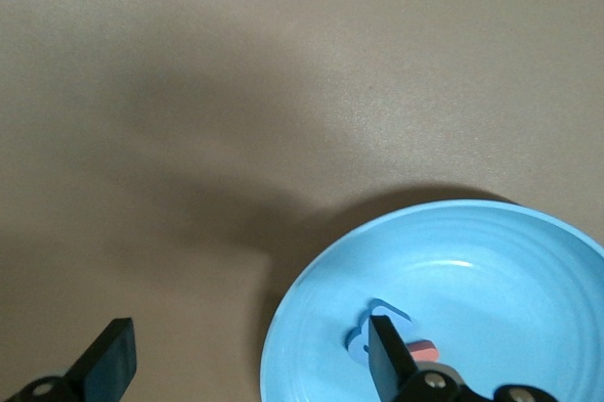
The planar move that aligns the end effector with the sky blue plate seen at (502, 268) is 13.0 centimetres to the right and 0.6 centimetres up.
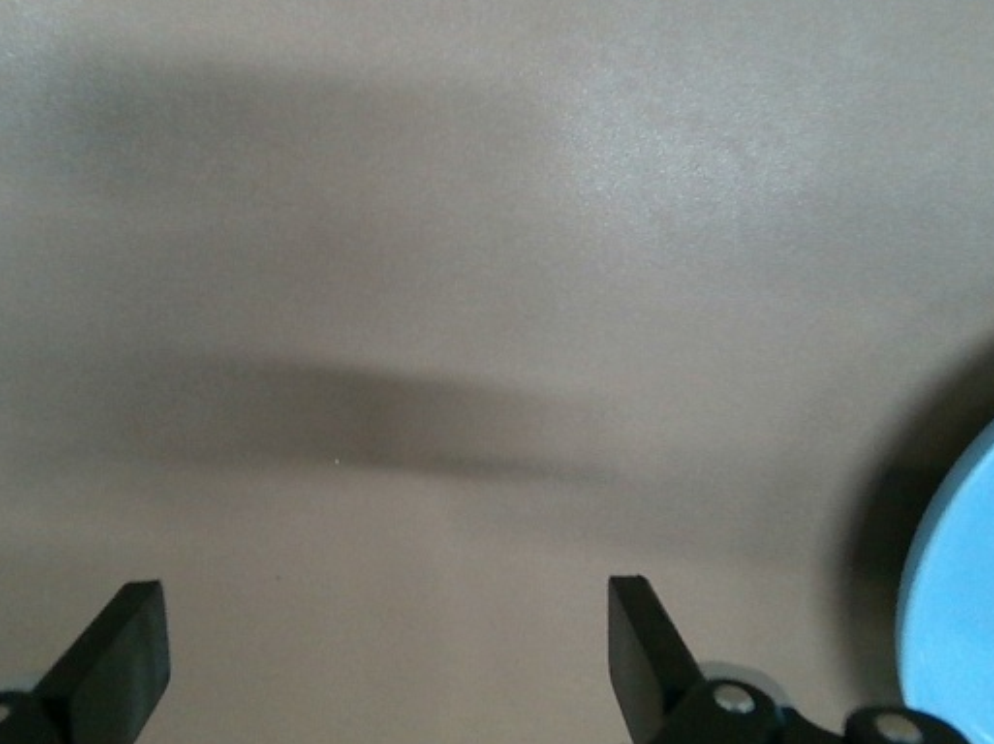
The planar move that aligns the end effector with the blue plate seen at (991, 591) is 18.9 centimetres to the right and 3.7 centimetres down.
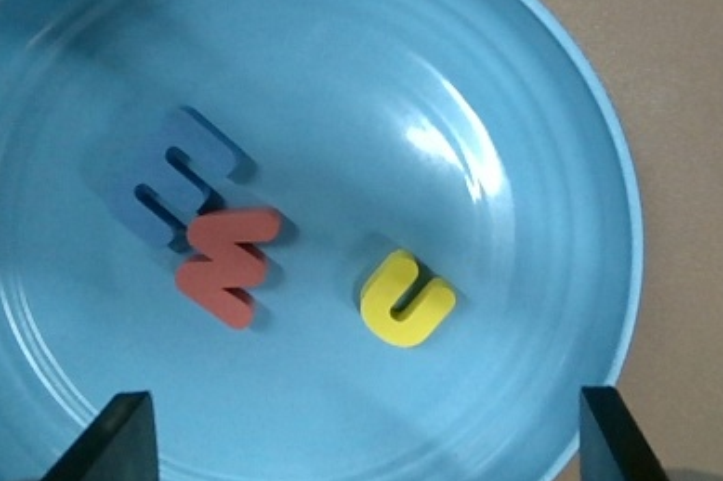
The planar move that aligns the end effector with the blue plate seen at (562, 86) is 5.0 centimetres to the right and 6.9 centimetres up.
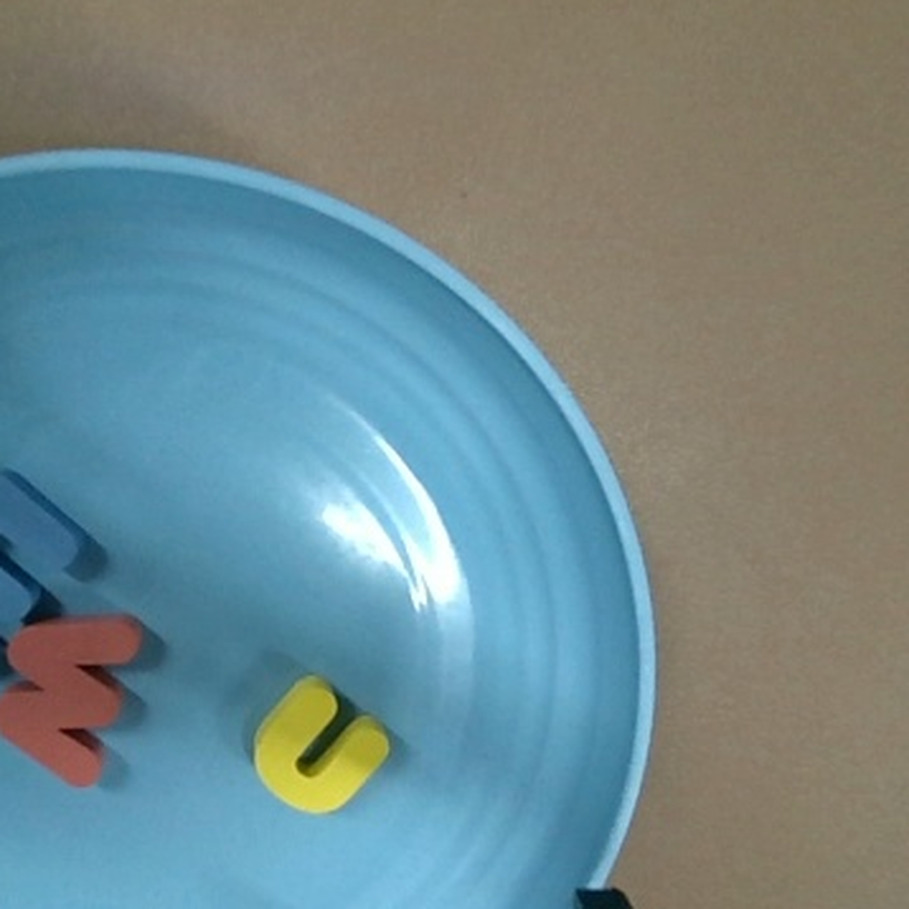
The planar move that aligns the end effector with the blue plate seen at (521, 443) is 4.4 centimetres to the right and 7.6 centimetres up.
